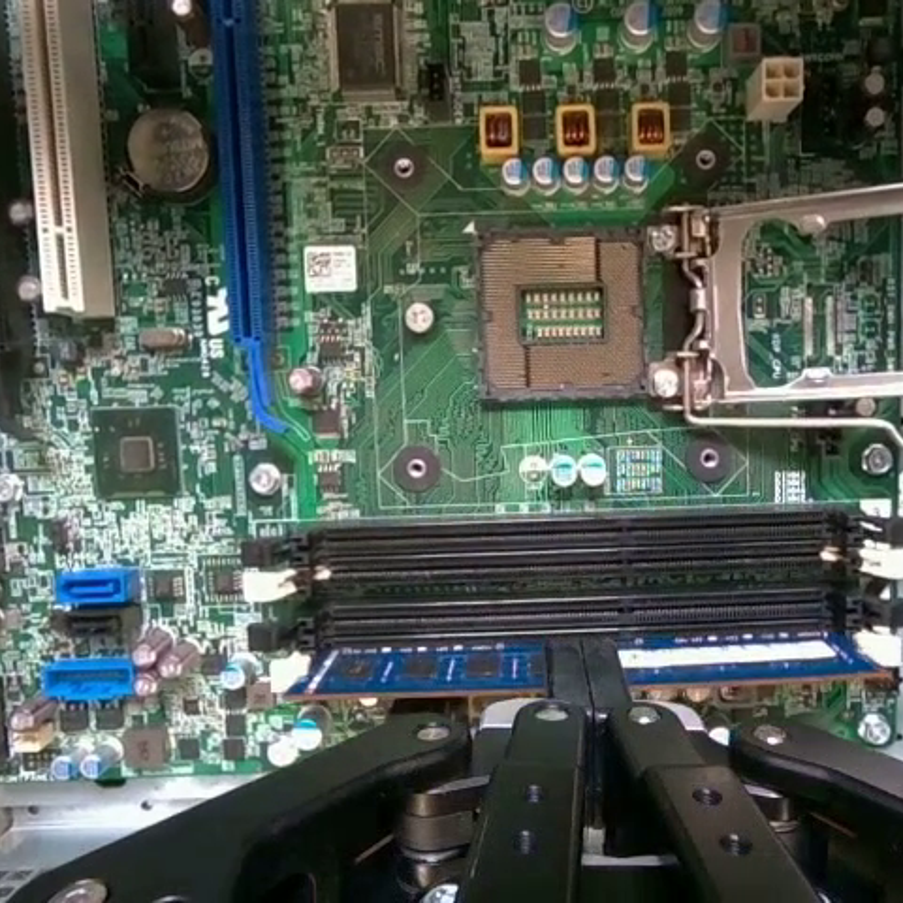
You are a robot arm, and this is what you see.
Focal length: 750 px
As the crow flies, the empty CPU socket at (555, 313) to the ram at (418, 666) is 9.3 centimeters.
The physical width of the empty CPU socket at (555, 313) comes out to 3.9 centimeters.
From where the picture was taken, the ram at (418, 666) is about 17.9 centimeters away.
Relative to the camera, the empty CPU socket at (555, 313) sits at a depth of 18.7 centimeters.
